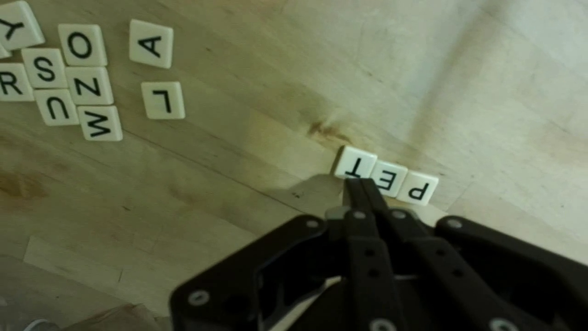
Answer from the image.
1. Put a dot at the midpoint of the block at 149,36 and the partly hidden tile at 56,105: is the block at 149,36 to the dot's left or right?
Right
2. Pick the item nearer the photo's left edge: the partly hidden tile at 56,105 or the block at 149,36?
The partly hidden tile
